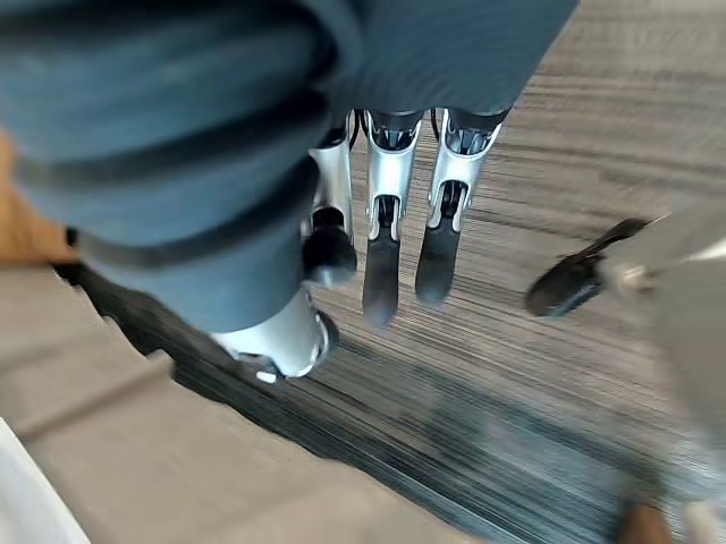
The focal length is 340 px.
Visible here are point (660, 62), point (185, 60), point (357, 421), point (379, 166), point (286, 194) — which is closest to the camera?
point (185, 60)

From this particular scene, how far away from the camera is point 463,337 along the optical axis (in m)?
0.648

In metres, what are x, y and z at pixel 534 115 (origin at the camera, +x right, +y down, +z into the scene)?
(0.299, -0.282, 0.565)

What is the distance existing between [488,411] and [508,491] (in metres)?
0.152

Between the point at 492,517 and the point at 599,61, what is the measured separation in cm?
80.7

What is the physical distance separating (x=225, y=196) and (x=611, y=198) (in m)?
0.643

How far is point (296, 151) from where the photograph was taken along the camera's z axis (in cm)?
5.9

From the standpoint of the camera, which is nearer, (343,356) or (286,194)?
(286,194)

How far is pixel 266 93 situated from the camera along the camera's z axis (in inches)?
2.01

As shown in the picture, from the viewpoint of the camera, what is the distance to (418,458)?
0.702 metres

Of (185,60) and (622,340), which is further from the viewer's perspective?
(622,340)

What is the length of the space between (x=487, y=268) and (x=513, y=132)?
0.233m

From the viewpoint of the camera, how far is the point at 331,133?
0.345ft

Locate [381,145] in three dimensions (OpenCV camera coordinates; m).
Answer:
(0.009, -0.048, 0.116)

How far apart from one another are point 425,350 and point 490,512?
1.070 ft

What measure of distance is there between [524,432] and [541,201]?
408mm

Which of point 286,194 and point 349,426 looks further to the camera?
point 349,426

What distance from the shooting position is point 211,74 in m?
0.045

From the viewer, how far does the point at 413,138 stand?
0.114m

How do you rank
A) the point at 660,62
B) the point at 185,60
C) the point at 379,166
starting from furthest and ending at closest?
the point at 660,62, the point at 379,166, the point at 185,60

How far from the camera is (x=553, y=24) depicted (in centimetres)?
6.2

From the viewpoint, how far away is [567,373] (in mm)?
584

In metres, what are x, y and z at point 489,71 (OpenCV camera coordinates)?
(0.027, -0.043, 0.069)
